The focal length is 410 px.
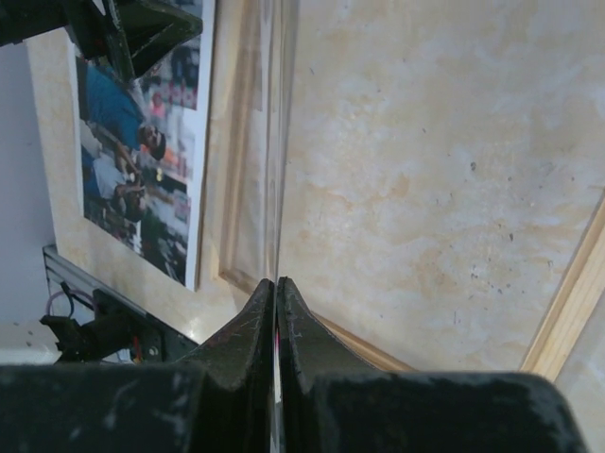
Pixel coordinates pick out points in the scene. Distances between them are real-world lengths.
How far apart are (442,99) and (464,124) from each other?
0.024 m

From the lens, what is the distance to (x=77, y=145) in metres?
0.630

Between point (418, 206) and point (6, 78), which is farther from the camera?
point (6, 78)

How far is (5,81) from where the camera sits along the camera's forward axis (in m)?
0.692

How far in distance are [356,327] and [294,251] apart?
3.77 inches

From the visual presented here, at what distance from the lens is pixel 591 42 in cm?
24.2

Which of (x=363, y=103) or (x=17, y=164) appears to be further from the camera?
(x=17, y=164)

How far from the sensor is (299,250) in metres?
0.411

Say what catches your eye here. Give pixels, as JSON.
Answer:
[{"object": "clear pane", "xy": [275, 142]}]

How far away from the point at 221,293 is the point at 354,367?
448 mm

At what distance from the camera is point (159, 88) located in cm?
47.7

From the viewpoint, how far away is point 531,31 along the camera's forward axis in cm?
25.7

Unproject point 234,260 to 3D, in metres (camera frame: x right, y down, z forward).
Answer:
(-0.079, 0.039, 0.473)

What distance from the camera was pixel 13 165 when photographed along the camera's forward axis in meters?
0.739

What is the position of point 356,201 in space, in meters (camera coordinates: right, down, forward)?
(0.047, -0.022, 0.359)

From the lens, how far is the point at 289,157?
391 mm

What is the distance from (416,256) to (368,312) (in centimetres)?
7.7

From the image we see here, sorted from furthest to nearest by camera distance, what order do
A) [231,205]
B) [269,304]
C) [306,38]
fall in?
[231,205] > [306,38] > [269,304]
